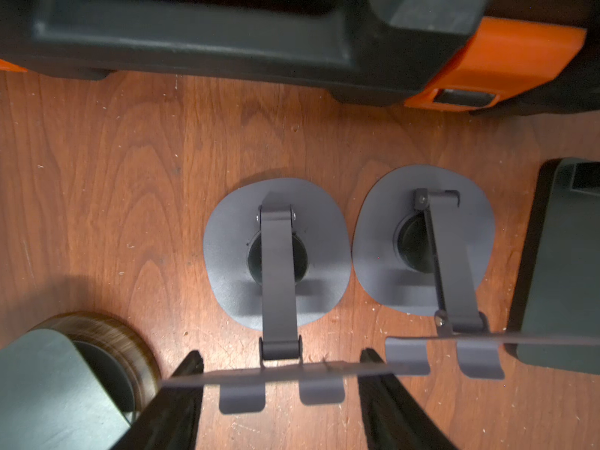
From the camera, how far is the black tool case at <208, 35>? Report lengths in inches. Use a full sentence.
The z-distance from the camera to the black tool case at <208, 35> is 3 in.
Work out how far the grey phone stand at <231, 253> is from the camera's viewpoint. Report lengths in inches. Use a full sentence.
The camera is separated from the grey phone stand at <231, 253> by 6 in.
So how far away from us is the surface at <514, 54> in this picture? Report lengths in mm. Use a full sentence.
In camera coordinates, the surface at <514, 54> has a depth of 90 mm.
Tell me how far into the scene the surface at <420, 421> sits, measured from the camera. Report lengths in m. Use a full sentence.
The surface at <420, 421> has a depth from the camera of 0.07 m.
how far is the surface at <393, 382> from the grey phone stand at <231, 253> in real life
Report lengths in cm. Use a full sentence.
Going straight from the grey phone stand at <231, 253> to the surface at <393, 382> covers 10 cm.
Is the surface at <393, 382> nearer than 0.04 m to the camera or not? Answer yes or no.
no
